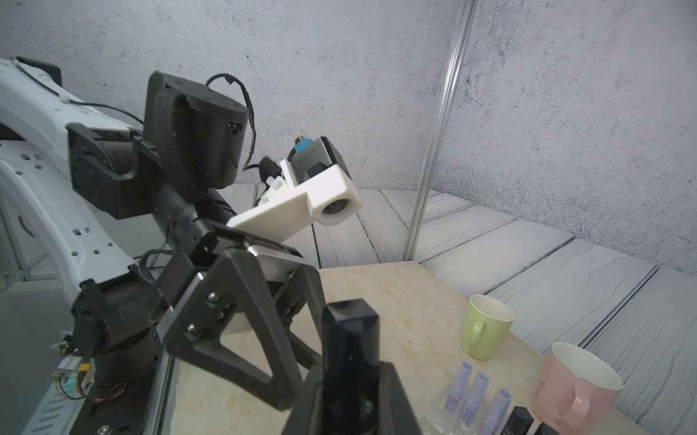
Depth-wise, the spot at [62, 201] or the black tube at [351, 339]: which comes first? black tube at [351, 339]
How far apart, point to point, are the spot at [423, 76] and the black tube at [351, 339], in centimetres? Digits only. 79.9
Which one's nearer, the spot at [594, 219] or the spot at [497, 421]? spot at [497, 421]
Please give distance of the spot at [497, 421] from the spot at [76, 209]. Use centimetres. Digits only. 57.1
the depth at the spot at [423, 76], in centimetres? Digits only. 70.0
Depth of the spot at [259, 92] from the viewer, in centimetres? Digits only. 55.4
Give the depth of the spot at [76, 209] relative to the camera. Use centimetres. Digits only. 29.4
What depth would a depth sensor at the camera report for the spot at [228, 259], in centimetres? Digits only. 13.7
